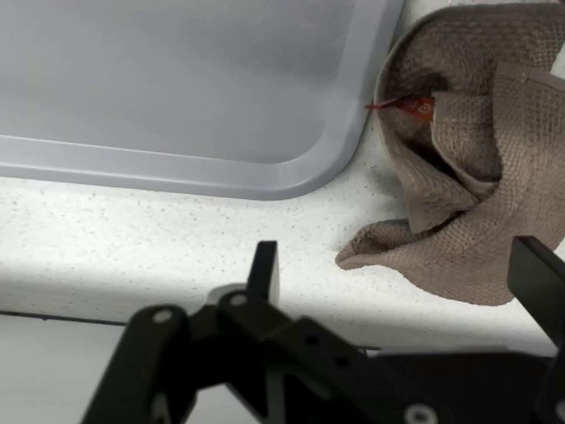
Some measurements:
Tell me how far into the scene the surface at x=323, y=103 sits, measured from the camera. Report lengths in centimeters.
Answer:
about 25.9 cm
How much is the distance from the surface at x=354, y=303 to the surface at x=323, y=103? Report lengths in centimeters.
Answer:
about 22.7 cm
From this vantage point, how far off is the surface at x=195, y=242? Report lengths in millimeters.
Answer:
about 350 mm
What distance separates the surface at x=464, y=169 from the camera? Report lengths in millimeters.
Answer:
about 237 mm
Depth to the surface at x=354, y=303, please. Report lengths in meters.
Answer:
about 0.418 m
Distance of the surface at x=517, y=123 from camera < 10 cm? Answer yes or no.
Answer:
no
